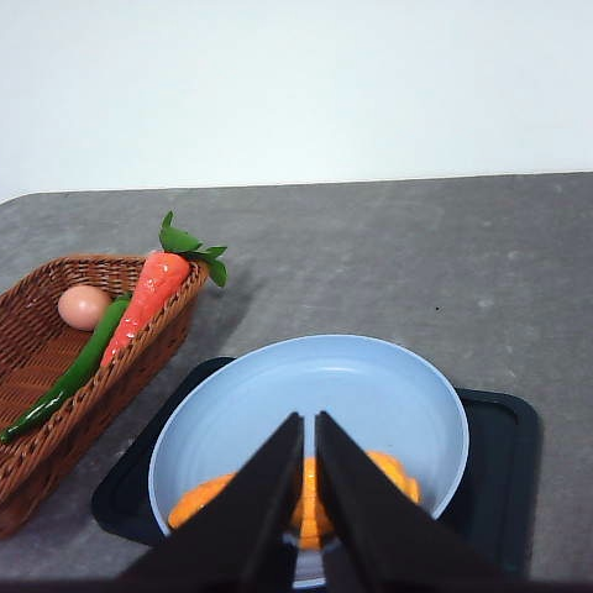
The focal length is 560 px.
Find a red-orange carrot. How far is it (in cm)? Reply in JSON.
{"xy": [166, 271], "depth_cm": 47.9}
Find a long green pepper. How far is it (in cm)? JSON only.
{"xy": [83, 367], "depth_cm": 44.5}
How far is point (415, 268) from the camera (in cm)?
54.4
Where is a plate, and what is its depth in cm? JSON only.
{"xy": [383, 392], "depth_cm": 38.8}
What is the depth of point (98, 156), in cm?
88.7
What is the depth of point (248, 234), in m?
0.68
